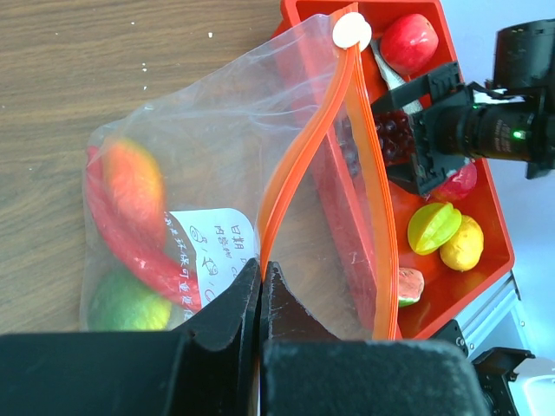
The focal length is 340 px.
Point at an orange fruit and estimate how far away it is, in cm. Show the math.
Position in the image: (133, 184)
Opposite edges: (126, 140), (141, 229)
Apparent span = sqrt((141 - 126)^2 + (229 - 140)^2) = 90 px
Real span: about 8.9 cm
Distance from the camera = focal length * real span / apparent span = 340 * 8.9 / 90 = 33.6 cm
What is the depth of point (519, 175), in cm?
56.6
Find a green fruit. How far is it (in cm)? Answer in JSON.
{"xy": [122, 303], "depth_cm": 30.1}
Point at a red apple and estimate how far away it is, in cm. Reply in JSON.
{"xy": [409, 39], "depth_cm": 47.8}
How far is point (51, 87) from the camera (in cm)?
31.4
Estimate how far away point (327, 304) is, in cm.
43.9
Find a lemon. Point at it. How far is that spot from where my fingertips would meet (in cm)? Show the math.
Where the fingertips would meet: at (264, 266), depth: about 14.8 cm
Lemon: at (461, 245), depth: about 51.0 cm
Ahead = object depth - fingertip depth = 51.0 - 14.8 = 36.2 cm
Right of the fingertips: about 27.9 cm
Down from the fingertips: about 2.9 cm
Total distance = sqrt(ahead^2 + right^2 + down^2) = sqrt(36.2^2 + 27.9^2 + 2.9^2) = 45.8 cm
